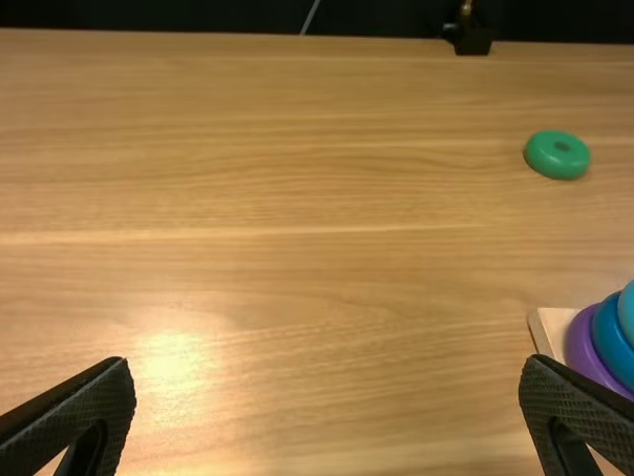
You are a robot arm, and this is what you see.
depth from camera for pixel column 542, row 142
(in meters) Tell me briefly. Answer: The range from the camera to pixel column 542, row 142 is 0.383 meters.
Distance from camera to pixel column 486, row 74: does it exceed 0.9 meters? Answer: No
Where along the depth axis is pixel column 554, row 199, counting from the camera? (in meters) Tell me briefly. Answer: From the viewpoint of this photo, pixel column 554, row 199 is 0.359 meters away.
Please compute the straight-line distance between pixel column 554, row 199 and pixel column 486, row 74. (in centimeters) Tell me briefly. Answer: Pixel column 486, row 74 lies at a distance from pixel column 554, row 199 of about 22.8 centimeters.
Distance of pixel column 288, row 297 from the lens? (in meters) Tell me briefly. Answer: From where the picture was taken, pixel column 288, row 297 is about 0.277 meters away.
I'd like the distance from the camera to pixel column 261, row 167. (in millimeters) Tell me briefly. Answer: Relative to the camera, pixel column 261, row 167 sits at a depth of 364 millimeters.
